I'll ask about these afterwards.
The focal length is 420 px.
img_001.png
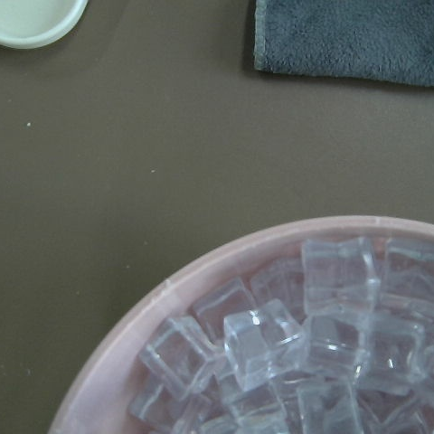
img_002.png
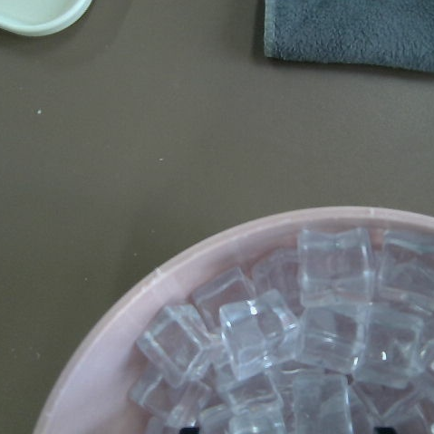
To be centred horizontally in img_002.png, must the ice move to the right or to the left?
Left.
